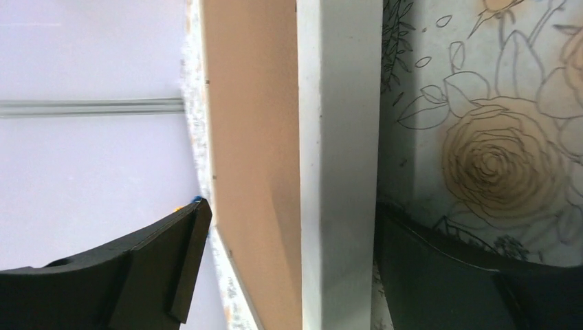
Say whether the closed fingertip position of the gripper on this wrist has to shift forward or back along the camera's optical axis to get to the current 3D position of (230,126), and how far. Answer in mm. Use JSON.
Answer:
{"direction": "forward", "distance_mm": 174}

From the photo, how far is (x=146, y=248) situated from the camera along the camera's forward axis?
3.33 inches

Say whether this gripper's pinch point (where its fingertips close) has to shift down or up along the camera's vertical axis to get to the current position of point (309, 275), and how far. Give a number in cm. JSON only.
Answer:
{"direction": "down", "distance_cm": 2.5}

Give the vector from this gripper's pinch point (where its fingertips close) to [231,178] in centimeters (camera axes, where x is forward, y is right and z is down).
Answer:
(19.3, -6.9, -0.7)

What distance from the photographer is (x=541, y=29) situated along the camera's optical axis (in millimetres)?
82

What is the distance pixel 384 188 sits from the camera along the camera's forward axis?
0.145 metres

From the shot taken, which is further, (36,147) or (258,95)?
(36,147)

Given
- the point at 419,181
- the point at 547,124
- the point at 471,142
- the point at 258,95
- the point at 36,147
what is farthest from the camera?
the point at 36,147

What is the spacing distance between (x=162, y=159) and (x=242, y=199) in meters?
0.538

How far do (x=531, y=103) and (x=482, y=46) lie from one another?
0.025 meters

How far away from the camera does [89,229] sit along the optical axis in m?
0.636

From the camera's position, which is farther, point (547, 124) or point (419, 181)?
point (419, 181)

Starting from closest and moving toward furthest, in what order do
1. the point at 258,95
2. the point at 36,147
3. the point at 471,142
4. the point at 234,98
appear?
the point at 471,142
the point at 258,95
the point at 234,98
the point at 36,147

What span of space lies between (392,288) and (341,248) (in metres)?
0.024

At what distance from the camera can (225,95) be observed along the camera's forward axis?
32.8cm

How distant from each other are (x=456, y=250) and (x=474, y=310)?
0.023m

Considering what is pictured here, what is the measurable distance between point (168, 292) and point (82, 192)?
0.719 m

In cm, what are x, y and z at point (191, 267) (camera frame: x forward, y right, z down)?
(11.9, -4.1, 4.0)

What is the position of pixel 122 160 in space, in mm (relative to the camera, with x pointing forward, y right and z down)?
(732, -427, -19)

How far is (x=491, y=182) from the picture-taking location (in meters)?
0.099

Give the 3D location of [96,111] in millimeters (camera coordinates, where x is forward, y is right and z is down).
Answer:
(760, -510, -149)

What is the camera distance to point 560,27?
0.257 ft

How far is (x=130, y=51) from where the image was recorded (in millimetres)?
676

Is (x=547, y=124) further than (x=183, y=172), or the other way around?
(x=183, y=172)

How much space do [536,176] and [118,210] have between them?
29.98 inches

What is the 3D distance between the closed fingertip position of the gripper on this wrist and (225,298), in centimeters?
50.5

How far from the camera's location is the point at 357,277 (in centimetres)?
12.1
